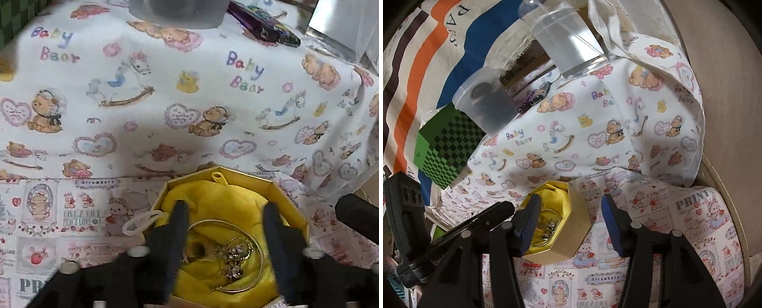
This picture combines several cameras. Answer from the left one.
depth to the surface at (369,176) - 272 mm
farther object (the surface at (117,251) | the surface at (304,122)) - the surface at (304,122)
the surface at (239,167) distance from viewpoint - 253 mm
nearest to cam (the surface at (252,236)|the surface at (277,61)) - the surface at (277,61)
